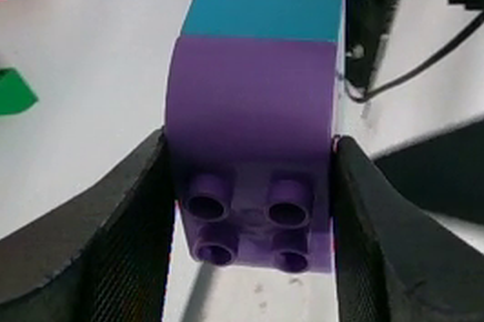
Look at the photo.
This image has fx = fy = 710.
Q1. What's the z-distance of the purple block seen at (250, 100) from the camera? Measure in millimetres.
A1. 129 mm

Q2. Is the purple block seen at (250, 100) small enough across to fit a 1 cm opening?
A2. no

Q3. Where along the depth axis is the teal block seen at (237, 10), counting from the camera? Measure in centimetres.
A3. 14.3 cm

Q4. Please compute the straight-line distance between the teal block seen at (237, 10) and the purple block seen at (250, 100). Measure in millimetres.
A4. 22 mm

